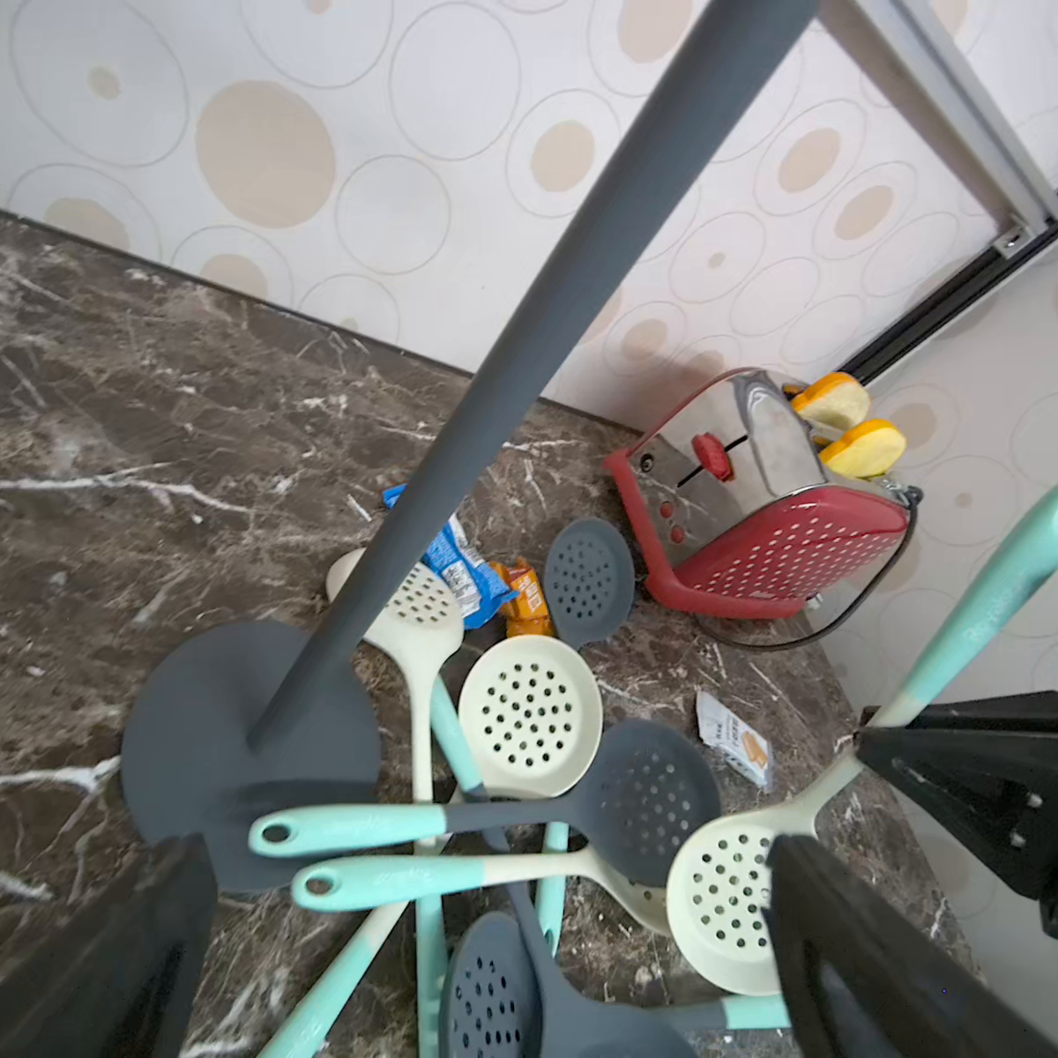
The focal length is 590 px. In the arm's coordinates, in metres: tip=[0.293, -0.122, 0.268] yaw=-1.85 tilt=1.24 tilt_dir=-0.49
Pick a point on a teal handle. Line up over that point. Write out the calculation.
Teal handle: at (354, 883)
Spot straight below the gripper: (177, 994)
Gap right in the picture ≈ 0.059 m
Gap up in the picture ≈ 0.039 m
Picture right, in the arm's axes = (cos(yaw), sin(yaw)) = (cos(-1.85), sin(-1.85)) = (-0.276, -0.961)
Picture up, in the arm's axes = (-sin(yaw), cos(yaw)) = (0.961, -0.276)
Move = gap right * picture right + gap up * picture up = 0.059 * (-0.276, -0.961) + 0.039 * (0.961, -0.276) = (0.021, -0.067) m
Target = tip + move = (0.293, -0.122) + (0.021, -0.067) = (0.314, -0.189) m
Distance to move = sqrt(0.021^2 + (-0.067)^2) = 0.070 m
Lined up to begin with (within 0.02 m)? 0.070 >= 0.02, so no
